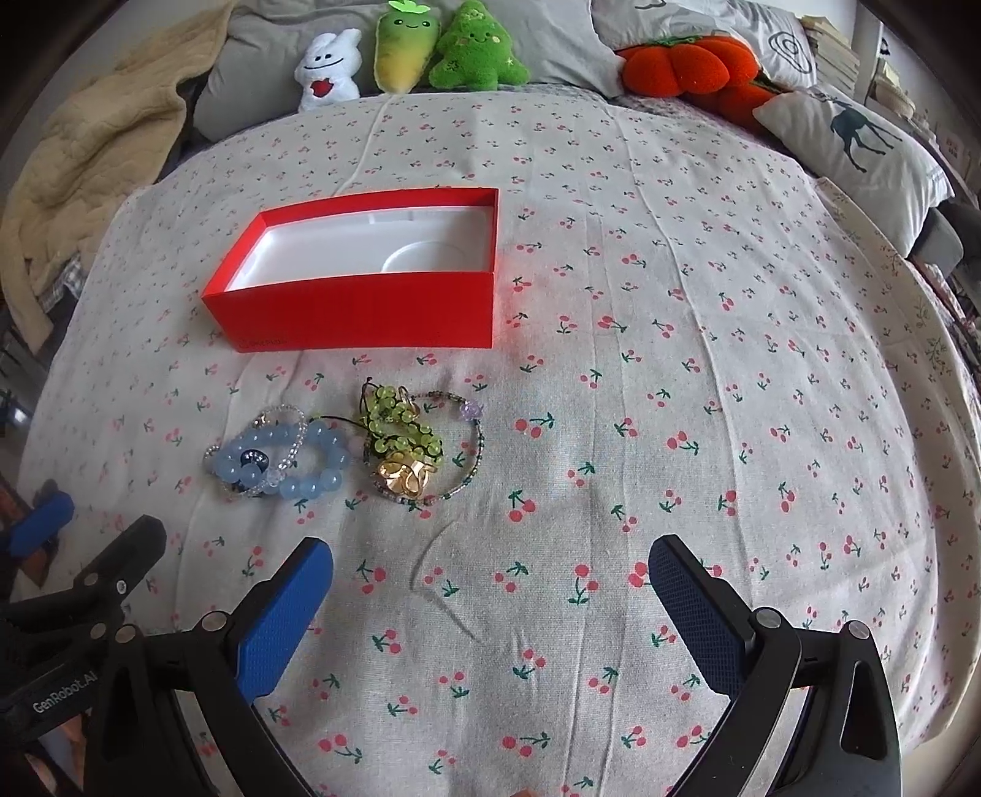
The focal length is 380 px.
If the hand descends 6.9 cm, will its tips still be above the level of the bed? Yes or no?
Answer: No.
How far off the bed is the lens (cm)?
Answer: It's 16.0 cm up.
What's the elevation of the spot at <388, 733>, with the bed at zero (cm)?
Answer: Its height is 0.0 cm.
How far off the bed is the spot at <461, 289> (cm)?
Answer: It's 4.2 cm up.
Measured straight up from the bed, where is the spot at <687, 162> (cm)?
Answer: It's 3.2 cm up.
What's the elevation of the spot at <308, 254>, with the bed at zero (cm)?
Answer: Its height is 3.7 cm.
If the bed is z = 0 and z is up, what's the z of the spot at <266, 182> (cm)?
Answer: Its height is 2.9 cm.
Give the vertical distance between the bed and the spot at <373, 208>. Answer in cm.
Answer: Its height is 4.6 cm.
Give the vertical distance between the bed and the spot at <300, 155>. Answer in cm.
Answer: Its height is 4.2 cm.
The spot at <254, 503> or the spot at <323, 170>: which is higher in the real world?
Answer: The spot at <323, 170> is higher.
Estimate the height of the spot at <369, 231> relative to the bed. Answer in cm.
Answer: Its height is 3.7 cm.
